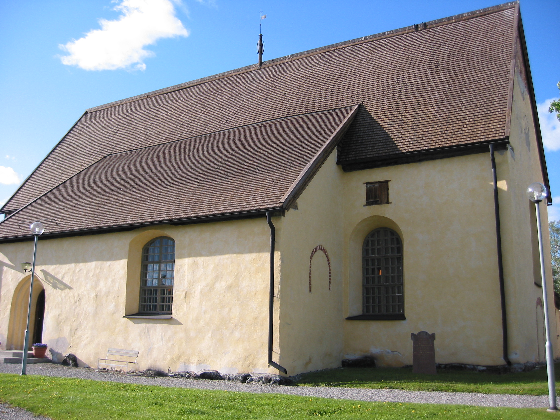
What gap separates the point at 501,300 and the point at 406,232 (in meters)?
3.25

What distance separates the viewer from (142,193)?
56.2 feet

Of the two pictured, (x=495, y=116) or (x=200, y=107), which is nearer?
(x=495, y=116)

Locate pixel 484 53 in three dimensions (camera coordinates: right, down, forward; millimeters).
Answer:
(6939, -5324, 17594)

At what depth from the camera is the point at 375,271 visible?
1631 cm

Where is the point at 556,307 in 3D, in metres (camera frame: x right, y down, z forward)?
(12.55, 4.45, 23.56)

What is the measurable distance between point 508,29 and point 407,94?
4.08m

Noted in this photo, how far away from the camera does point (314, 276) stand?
14.6 metres

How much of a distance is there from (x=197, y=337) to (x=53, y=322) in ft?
18.9

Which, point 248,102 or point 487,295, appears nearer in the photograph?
point 487,295

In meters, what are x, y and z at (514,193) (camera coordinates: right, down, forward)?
(6.68, -0.48, 14.79)

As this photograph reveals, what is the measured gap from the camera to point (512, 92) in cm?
1553

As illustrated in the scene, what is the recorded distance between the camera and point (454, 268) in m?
14.7

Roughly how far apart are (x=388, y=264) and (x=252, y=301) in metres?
5.10

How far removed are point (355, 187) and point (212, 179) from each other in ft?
15.0

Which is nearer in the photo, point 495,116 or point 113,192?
point 495,116

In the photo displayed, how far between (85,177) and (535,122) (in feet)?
60.7

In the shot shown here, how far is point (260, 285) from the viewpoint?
13.2 metres

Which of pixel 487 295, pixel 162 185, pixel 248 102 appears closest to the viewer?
pixel 487 295

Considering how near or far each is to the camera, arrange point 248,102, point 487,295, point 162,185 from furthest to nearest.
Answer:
point 248,102 > point 162,185 > point 487,295

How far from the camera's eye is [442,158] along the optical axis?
15406mm

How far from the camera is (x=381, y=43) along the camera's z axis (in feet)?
68.1

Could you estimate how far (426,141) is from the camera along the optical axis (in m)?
15.7
